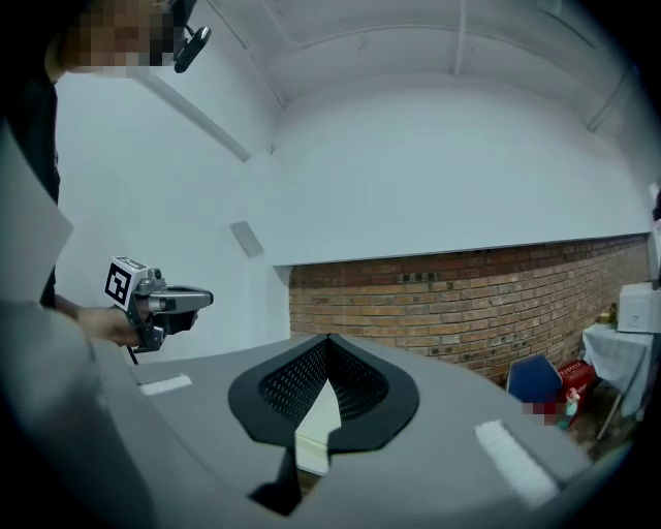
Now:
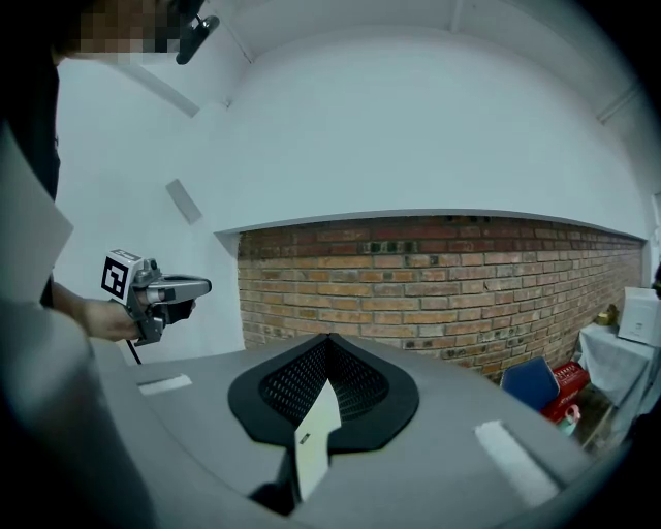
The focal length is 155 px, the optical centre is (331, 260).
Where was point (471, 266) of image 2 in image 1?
[478, 287]
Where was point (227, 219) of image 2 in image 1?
[287, 256]
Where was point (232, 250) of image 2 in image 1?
[285, 280]
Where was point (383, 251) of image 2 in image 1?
[412, 280]
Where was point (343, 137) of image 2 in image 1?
[382, 197]
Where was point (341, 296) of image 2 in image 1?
[381, 315]
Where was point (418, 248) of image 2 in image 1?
[438, 277]
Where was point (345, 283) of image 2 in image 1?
[384, 306]
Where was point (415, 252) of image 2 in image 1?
[436, 280]
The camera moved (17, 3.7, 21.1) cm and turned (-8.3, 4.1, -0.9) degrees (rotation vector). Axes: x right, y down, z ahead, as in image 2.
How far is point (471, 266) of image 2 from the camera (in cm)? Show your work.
Match in image 1: (478, 287)
Lens distortion: too large to triangulate
Estimated depth ≈ 52.3 cm
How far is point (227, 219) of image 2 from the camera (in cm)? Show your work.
Match in image 1: (287, 256)
Lens distortion: too large to triangulate
Estimated depth ≈ 63.6 cm
